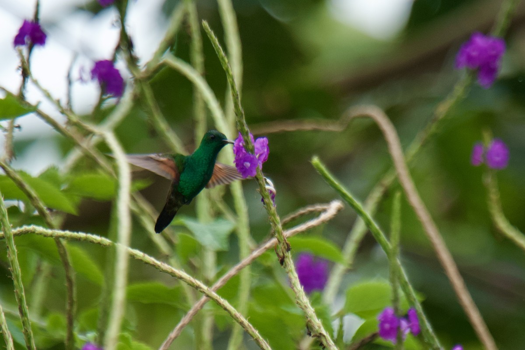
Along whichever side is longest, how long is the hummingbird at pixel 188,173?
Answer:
Around 88 mm.
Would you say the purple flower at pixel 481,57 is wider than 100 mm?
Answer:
No.
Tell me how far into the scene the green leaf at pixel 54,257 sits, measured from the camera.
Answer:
Around 713 mm.
